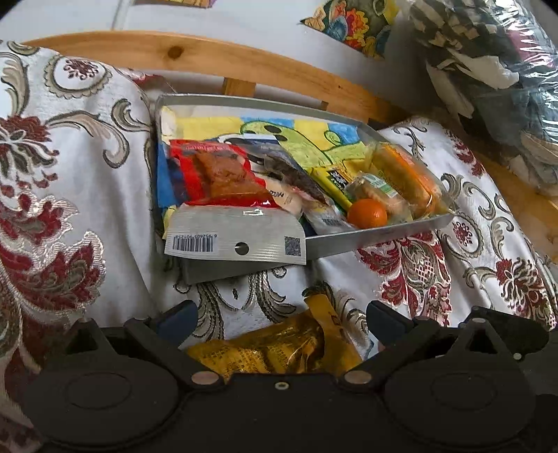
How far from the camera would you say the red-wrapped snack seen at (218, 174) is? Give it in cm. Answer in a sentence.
Looking through the camera, the red-wrapped snack seen at (218, 174) is about 16.8 cm away.
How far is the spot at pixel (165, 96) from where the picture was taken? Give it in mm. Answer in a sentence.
Looking through the camera, the spot at pixel (165, 96) is about 264 mm away.
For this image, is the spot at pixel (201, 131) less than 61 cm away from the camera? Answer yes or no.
yes
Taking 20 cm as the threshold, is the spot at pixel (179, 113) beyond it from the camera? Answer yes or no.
yes
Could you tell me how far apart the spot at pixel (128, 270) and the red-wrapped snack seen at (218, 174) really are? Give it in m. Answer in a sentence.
The segment joining the spot at pixel (128, 270) and the red-wrapped snack seen at (218, 174) has a length of 0.089 m.
